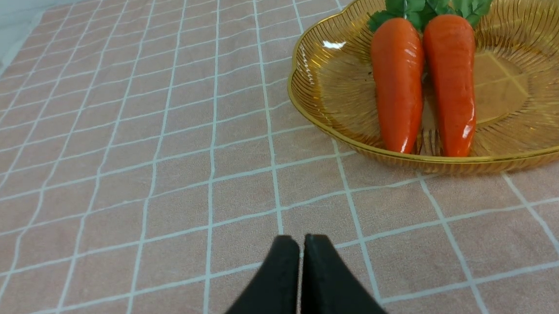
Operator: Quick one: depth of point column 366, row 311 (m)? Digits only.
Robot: 0.078
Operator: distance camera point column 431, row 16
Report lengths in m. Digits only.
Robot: 0.371
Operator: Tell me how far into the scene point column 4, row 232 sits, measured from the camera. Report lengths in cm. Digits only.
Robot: 34.5
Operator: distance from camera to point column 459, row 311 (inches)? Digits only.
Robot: 8.6
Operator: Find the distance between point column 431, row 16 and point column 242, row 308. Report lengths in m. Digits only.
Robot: 0.353
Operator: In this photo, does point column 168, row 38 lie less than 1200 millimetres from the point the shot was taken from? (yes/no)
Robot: yes
